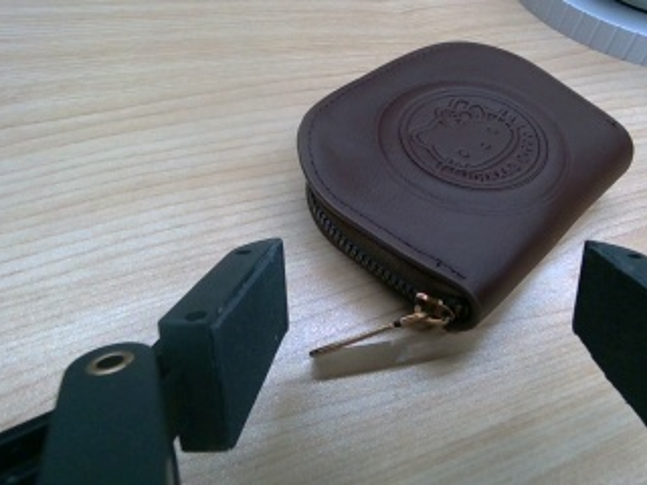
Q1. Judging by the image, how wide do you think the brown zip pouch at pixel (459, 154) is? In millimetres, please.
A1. 87 millimetres

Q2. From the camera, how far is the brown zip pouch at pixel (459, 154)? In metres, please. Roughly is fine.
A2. 0.14 metres

